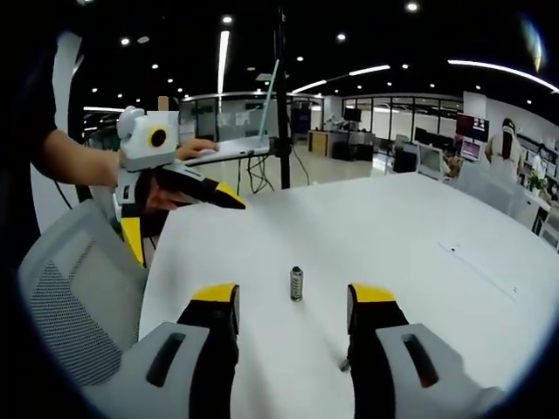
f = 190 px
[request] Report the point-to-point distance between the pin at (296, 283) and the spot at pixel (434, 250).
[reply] 0.3 m
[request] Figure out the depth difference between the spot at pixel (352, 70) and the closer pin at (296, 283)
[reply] 3.5 m
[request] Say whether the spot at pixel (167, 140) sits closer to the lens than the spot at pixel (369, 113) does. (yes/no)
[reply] yes
